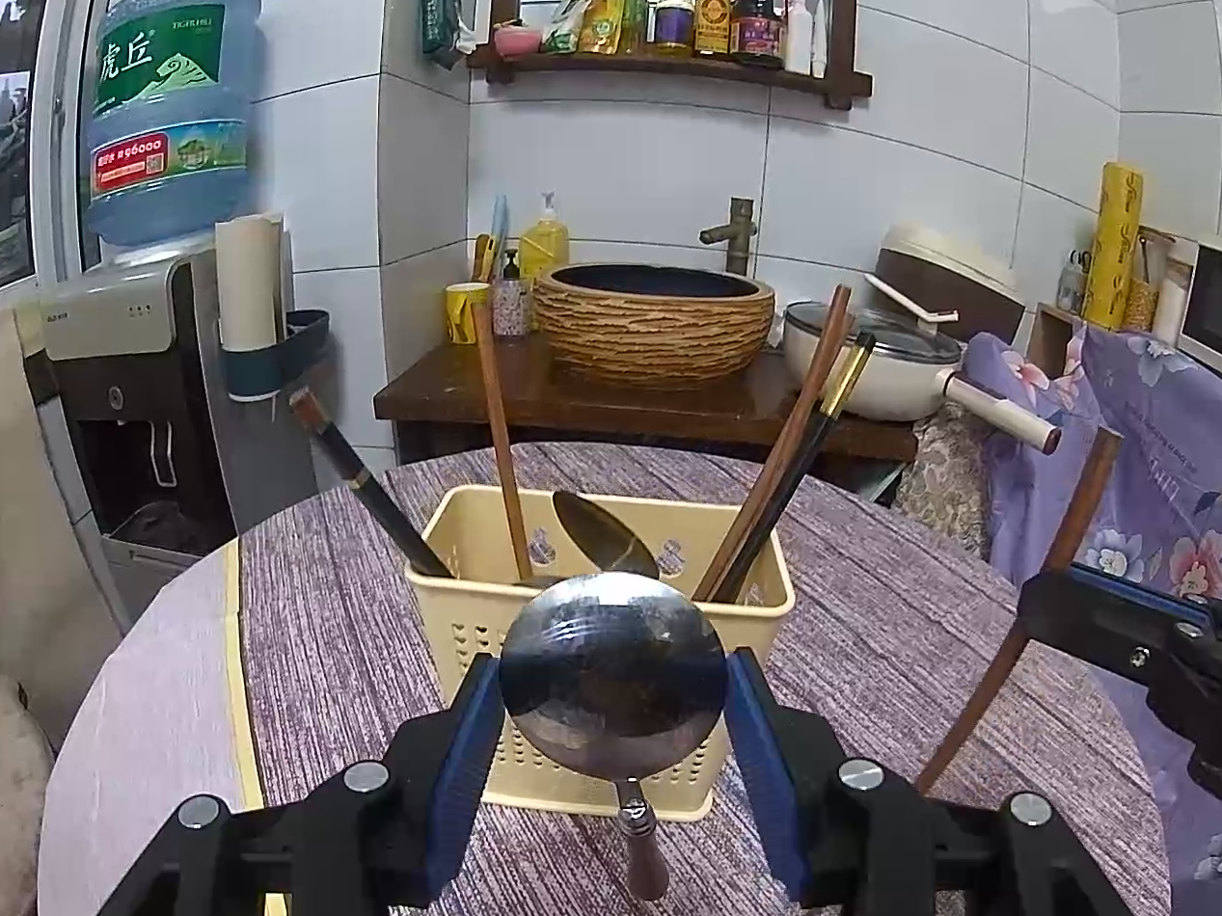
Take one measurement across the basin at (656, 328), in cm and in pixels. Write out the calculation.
Real span: about 35.3 cm
Edge pixels: (531, 317), (767, 334)
Apparent span = sqrt((767 - 531)^2 + (334 - 317)^2) = 237 px
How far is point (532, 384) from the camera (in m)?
0.845
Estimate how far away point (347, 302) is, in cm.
78.8
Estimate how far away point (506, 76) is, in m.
0.902
